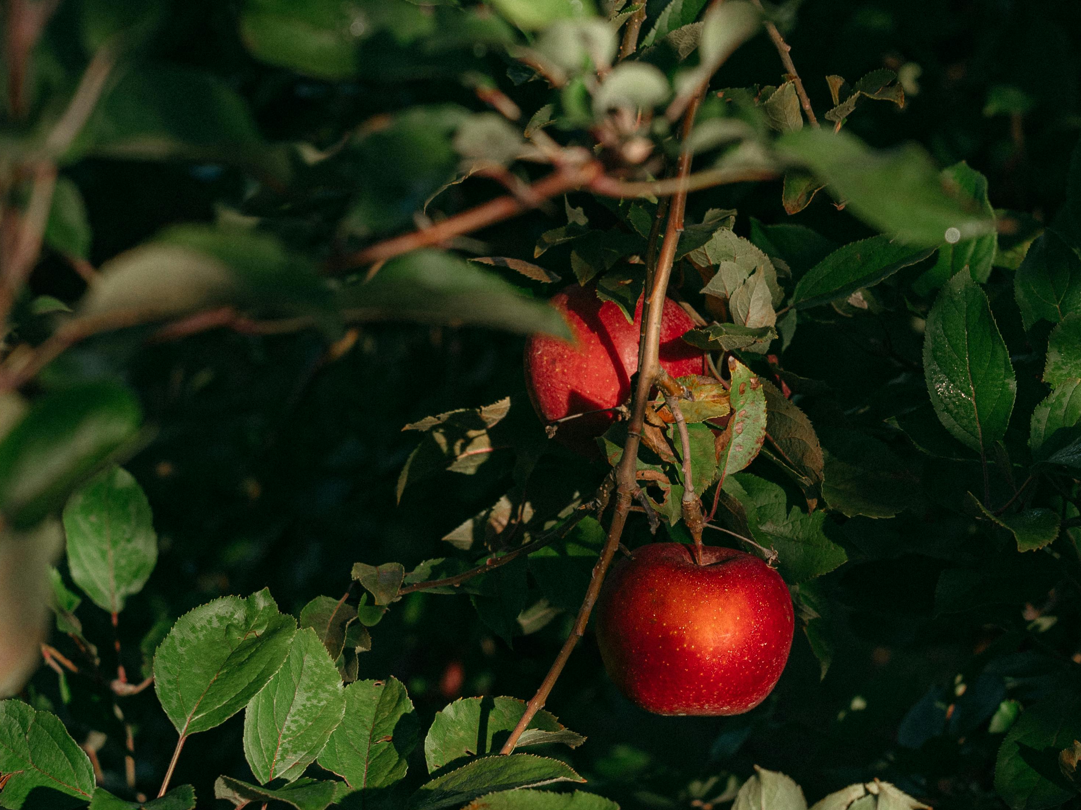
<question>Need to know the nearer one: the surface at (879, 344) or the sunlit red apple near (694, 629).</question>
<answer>The sunlit red apple near (694, 629)</answer>
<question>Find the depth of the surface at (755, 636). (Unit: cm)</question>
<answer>64.5 centimetres</answer>
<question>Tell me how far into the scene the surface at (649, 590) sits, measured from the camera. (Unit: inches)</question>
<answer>24.9 inches</answer>
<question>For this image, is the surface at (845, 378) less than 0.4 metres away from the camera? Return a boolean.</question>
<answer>False</answer>
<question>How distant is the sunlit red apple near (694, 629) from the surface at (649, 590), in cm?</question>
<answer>2.2 centimetres</answer>
